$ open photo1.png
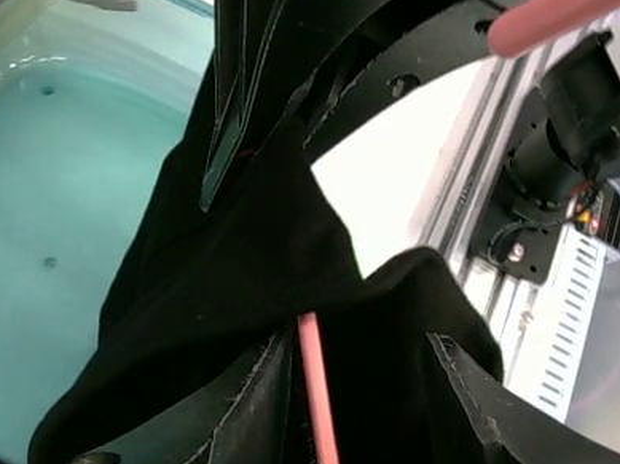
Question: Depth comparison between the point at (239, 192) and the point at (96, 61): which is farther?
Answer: the point at (96, 61)

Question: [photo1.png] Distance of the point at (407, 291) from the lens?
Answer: 5.7 in

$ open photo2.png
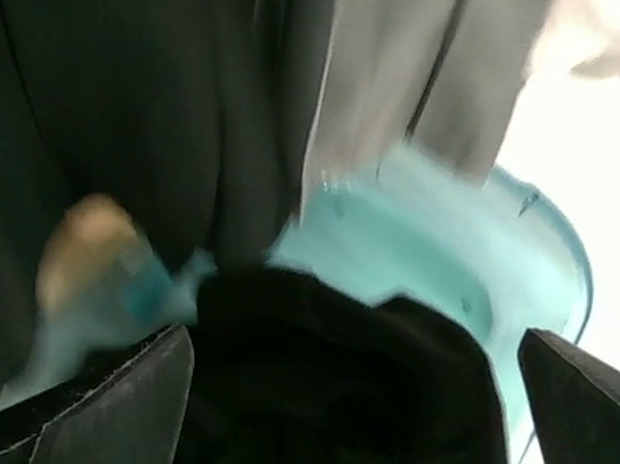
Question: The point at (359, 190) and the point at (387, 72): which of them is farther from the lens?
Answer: the point at (359, 190)

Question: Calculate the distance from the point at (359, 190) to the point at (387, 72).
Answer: 9.6 in

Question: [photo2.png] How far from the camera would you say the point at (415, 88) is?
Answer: 11.8 in

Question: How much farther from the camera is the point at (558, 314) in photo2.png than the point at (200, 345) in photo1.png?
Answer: 10.7 in

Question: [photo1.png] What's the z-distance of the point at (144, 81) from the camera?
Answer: 19.2 in

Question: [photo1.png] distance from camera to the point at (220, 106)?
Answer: 7.8 in

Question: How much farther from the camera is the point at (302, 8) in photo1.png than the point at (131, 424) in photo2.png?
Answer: 1.1 in

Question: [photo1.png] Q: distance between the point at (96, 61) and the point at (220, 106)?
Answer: 12.8 in

